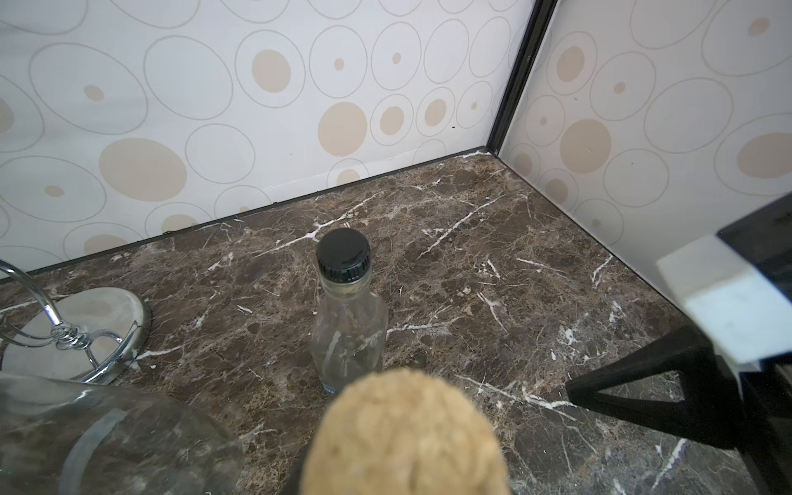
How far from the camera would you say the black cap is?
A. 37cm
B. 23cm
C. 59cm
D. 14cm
D.
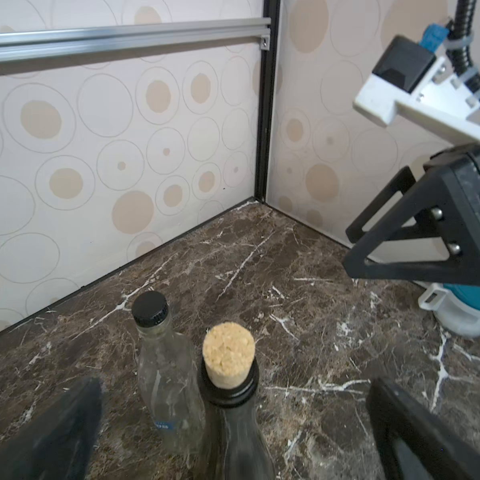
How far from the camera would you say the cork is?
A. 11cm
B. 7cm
A.
